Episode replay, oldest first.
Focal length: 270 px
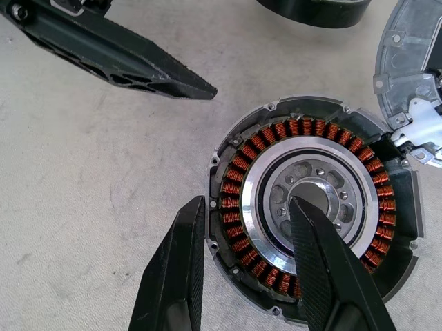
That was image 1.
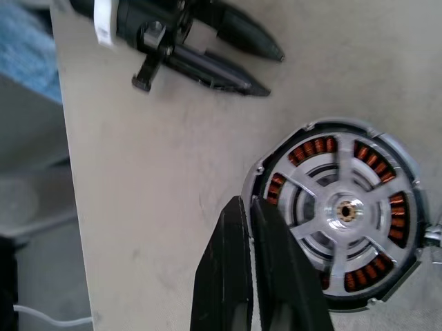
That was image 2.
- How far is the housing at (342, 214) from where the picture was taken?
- 10.7 centimetres
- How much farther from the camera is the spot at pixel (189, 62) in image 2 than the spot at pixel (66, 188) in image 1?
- 2.6 centimetres
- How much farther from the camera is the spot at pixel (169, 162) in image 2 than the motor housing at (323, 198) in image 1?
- 7.3 centimetres
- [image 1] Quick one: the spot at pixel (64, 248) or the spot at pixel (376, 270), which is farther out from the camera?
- the spot at pixel (64, 248)
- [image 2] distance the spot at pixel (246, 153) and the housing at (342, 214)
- 7.9 centimetres
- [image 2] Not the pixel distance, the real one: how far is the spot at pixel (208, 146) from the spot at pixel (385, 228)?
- 11.0 centimetres
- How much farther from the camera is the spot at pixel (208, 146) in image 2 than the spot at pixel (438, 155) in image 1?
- 8.0 centimetres
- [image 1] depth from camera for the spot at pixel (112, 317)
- 12.4 centimetres
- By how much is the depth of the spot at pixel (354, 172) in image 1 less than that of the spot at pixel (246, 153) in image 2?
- 6.7 centimetres
